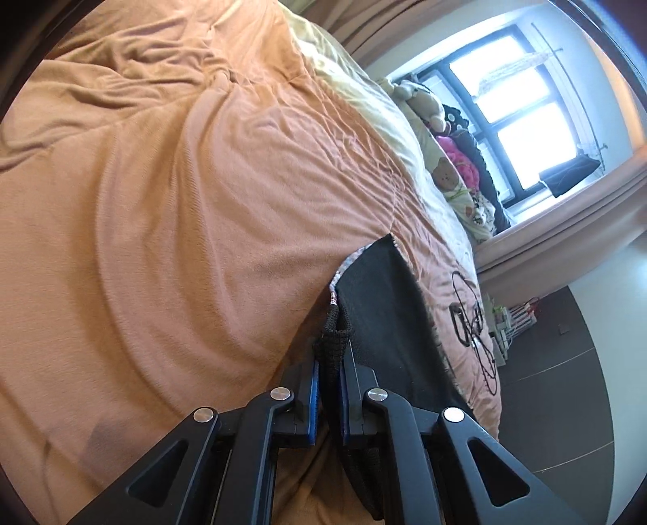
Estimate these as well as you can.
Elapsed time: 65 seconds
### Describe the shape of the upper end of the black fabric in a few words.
A pointed corner

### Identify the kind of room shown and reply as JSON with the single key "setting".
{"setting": "bedroom"}

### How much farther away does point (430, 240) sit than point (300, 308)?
39.0 cm

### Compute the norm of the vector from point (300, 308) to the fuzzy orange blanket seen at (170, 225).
13.1 cm

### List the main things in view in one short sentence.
There is a peach-orange blanket, a piece of black fabric held by a gripper, a tangled dark cord, a window, curtains and a pale stuffed toy.

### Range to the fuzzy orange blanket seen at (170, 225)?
15.4 cm

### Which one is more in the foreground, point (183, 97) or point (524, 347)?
point (183, 97)

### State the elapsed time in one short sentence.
The elapsed time is 65 seconds.

